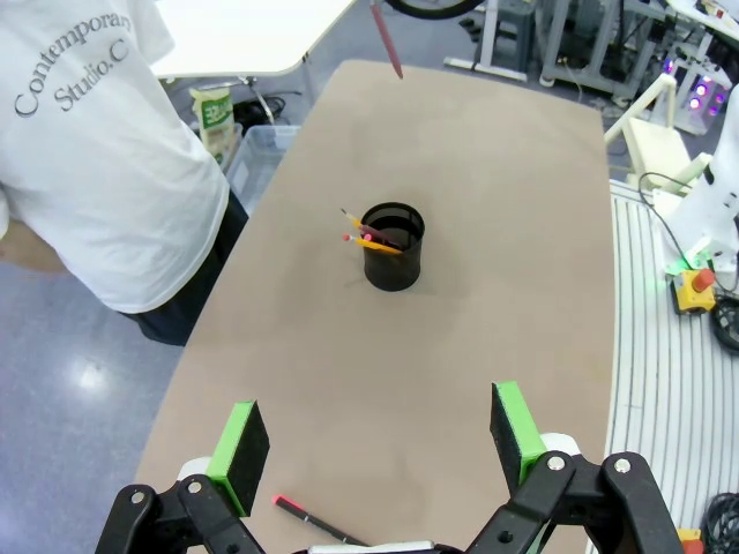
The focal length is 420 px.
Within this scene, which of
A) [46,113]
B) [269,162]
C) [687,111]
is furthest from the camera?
[687,111]

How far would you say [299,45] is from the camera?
94.1 centimetres

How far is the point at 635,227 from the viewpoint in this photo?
31.18 inches

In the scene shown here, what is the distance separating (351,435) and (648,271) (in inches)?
26.80

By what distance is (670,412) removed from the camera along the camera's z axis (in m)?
0.603

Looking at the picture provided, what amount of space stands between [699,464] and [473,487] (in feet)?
1.609

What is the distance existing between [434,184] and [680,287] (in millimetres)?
539

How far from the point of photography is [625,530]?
0.073 m

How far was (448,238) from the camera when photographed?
2.086 ft

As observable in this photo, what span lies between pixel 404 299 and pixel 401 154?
0.948 feet

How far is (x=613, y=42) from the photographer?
197.1 centimetres

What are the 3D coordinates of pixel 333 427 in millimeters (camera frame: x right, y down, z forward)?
(-49, 180, 509)

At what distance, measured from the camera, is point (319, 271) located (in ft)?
2.024

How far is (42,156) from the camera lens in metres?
0.406

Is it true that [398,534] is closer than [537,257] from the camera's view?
Yes

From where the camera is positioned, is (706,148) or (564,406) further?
(706,148)

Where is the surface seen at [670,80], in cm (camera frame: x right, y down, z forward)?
(92.6, -63.8, 94.8)

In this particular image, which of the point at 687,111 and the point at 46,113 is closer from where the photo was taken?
the point at 46,113

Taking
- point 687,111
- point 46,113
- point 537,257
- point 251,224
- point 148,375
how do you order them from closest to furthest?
point 46,113 → point 537,257 → point 251,224 → point 148,375 → point 687,111

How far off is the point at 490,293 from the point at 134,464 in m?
1.496

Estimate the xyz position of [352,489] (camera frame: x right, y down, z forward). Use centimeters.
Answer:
(-2.3, 24.9, 47.0)

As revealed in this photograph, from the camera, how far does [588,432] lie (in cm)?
48.4

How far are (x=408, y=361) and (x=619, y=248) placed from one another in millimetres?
549
